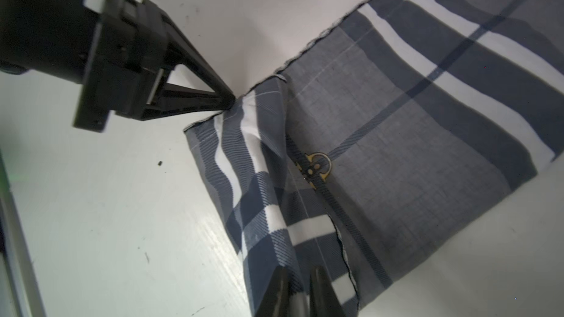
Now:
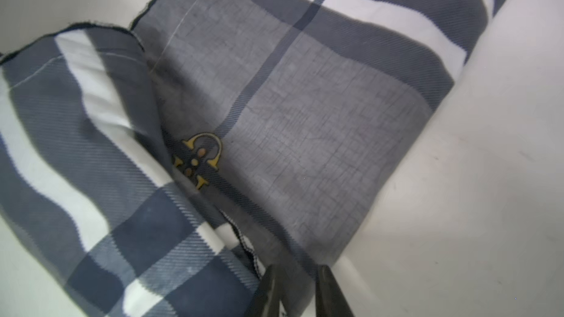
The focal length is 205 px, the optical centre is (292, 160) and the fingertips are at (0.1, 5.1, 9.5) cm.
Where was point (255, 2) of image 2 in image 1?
[378, 68]
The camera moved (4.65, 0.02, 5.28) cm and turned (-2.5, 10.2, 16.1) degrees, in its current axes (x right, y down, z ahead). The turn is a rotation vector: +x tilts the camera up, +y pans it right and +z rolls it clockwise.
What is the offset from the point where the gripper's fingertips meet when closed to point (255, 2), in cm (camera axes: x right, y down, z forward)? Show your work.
Same point in image 1: (378, 68)
Lens distortion: small
With the camera's turn undone = (378, 68) rotated by (2.5, -10.2, -16.1) degrees = (311, 47)
Parallax in x = 311 - 255 = 56 px
Pixels from centre = 311 - 292 = 19 px
Depth = (focal length * move right - pixels from centre * move ahead) / parallax = (205 * 4.65 - 19 * 5.28) / 56 = (953.25 - 100.32) / 56 = 852.93 / 56 = 15.2 cm
Right of the camera ≈ -2.8 cm
Down from the camera ≈ -10.9 cm
From the fingertips = (right, down, depth) - fingertips = (-2.8, -10.9, 15.2) - (0.1, 5.1, 9.5) = (-2.9, -16.0, 5.7) cm
Between the fingers? no
